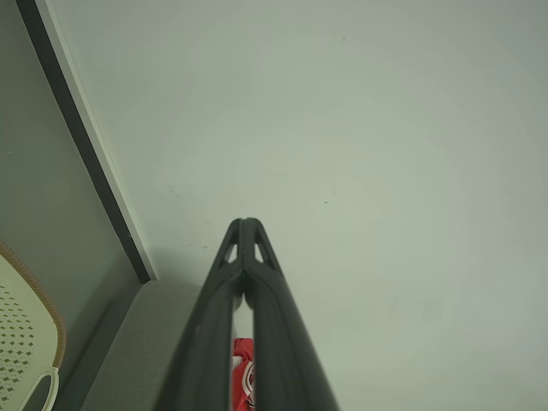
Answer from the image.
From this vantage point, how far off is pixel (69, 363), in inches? 22.0 inches.
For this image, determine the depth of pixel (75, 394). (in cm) 49.5 centimeters.
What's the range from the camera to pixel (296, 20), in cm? 50.3 centimeters.
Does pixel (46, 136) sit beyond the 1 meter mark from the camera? No.
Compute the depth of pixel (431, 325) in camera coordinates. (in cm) 87.4 centimeters.
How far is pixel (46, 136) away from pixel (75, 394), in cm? 55.3 centimeters.
